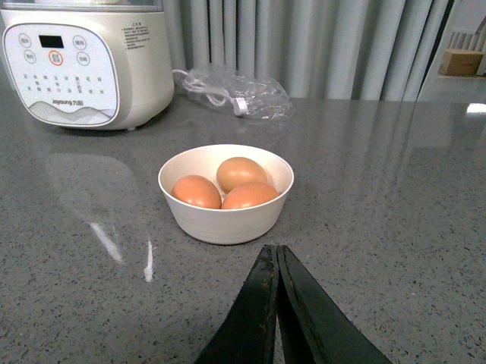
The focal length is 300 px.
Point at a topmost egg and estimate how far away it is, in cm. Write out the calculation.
Position in the image: (237, 171)
Edges: (217, 179), (260, 166)
Span in the image = √((260 − 217)² + (179 − 166)²) = 45 px
Actual span ≈ 4.5 cm
Distance from the camera = focal length × actual span / span in the image = 300 × 4.5 / 45 = 30.0 cm
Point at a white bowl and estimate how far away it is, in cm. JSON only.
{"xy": [216, 227], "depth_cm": 23.3}
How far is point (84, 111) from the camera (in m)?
0.419
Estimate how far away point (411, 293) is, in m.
0.214
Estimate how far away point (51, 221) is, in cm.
28.2
